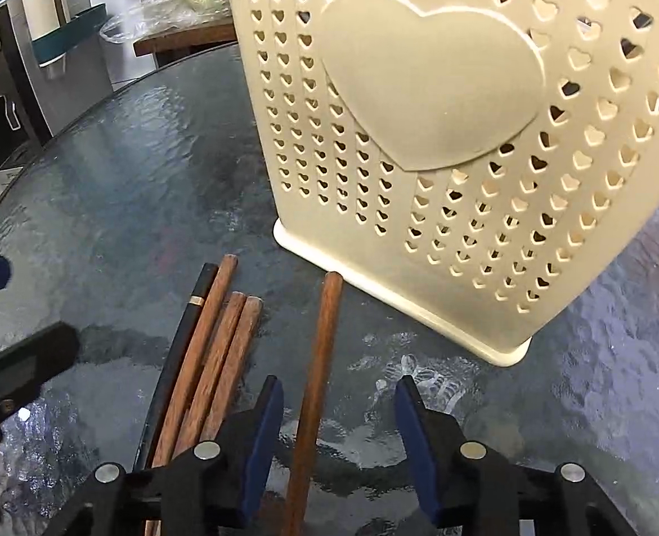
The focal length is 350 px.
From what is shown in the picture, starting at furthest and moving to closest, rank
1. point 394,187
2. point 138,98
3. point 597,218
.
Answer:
point 138,98 → point 394,187 → point 597,218

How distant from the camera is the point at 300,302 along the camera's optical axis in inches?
6.00

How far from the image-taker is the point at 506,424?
115 millimetres

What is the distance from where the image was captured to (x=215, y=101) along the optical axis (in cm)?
29.0

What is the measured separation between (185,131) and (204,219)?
0.12m

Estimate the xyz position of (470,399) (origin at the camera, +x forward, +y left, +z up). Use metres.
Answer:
(0.123, -0.056, -0.052)

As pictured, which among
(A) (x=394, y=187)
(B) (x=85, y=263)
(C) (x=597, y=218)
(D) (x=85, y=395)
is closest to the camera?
(C) (x=597, y=218)

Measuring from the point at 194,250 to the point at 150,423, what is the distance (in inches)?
3.63

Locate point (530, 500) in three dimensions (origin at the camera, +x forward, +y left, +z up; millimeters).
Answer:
(55, -46, -52)

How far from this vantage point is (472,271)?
0.11 meters

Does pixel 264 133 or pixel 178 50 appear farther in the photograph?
pixel 178 50

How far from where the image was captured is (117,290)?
0.523ft

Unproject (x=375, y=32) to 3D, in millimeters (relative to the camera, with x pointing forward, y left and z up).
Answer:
(68, -10, 56)

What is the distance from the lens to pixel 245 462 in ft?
0.24

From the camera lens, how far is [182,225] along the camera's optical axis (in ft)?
0.61

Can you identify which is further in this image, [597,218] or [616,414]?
[616,414]

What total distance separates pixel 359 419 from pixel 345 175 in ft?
0.29

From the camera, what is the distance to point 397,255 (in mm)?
126

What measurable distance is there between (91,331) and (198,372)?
0.07m

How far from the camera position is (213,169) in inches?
8.54

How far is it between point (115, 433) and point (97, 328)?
5.7 centimetres

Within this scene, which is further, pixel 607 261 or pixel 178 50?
pixel 178 50

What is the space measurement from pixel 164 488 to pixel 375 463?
77 millimetres
